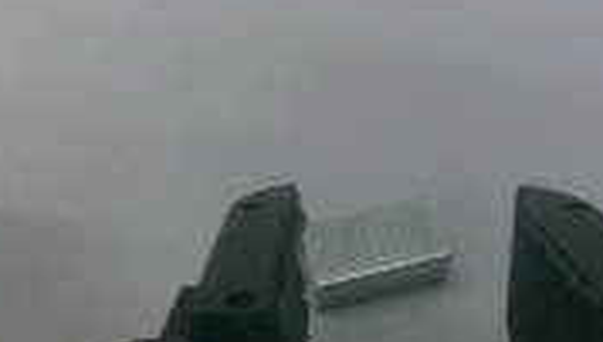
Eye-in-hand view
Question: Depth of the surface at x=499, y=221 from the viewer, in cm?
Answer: About 13.4 centimetres from the camera.

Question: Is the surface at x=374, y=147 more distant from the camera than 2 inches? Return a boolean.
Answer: True

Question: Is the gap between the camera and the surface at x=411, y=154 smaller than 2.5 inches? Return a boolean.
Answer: False

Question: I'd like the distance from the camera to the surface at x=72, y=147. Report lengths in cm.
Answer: Somewhere near 14.5 centimetres.

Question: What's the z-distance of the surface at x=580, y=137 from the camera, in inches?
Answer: Around 5.7 inches.

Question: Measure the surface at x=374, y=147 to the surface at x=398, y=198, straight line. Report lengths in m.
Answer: 0.013 metres or so.

